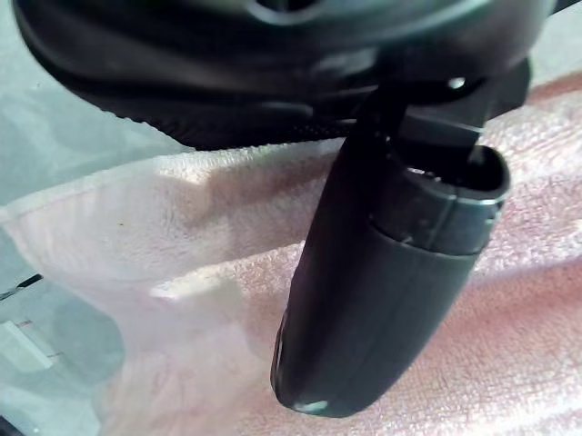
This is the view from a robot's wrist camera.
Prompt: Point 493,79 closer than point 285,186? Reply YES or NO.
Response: YES.

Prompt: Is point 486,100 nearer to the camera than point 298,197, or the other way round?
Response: Point 486,100.

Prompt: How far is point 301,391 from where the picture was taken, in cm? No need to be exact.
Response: 8 centimeters.

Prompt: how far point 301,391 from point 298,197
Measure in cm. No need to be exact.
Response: 6 centimeters.

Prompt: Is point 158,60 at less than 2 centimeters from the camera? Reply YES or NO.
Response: NO.

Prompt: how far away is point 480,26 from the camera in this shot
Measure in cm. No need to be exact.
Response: 4 centimeters.

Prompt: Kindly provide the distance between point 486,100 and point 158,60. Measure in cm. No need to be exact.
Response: 6 centimeters.

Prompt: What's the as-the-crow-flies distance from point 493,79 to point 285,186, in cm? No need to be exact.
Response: 6 centimeters.

